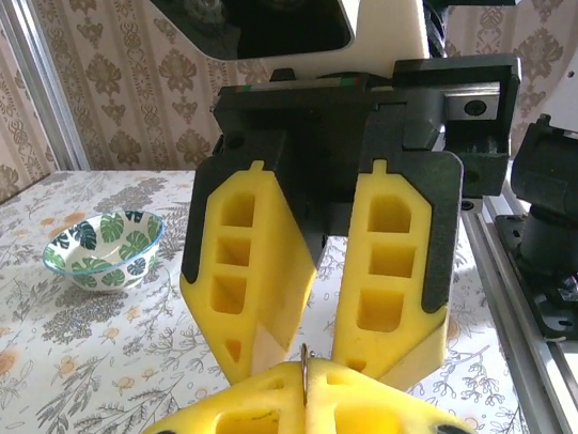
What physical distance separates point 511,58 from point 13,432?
1.283 feet

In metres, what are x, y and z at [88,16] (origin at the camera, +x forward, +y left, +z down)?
(0.695, 0.329, -0.329)

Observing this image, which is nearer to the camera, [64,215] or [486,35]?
[486,35]

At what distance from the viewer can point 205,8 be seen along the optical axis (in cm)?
9.4

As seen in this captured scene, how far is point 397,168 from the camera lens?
0.347 feet

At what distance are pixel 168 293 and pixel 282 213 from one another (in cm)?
35.0

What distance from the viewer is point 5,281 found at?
19.10 inches

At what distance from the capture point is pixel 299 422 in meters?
0.065

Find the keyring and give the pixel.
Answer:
[303, 366]

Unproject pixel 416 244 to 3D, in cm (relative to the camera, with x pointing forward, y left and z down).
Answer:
(9.8, -3.0, 0.7)

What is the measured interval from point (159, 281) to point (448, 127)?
1.297 ft

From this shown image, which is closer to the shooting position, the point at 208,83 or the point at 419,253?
the point at 419,253

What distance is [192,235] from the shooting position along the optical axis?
120mm

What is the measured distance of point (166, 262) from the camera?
493 millimetres

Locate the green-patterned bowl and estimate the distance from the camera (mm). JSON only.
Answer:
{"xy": [103, 250], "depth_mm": 488}

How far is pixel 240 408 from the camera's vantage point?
7.1 cm

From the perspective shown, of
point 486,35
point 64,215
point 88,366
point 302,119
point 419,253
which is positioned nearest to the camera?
point 419,253

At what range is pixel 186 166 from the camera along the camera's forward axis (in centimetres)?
80.1

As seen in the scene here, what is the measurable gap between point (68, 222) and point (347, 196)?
56.5 cm
